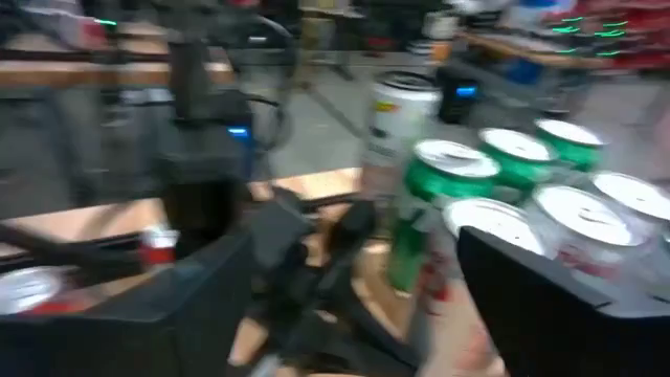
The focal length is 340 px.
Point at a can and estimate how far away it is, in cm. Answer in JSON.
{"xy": [452, 172], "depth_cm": 22.4}
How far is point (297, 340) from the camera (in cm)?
20.4
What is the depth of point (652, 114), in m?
4.045
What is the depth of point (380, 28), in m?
4.907
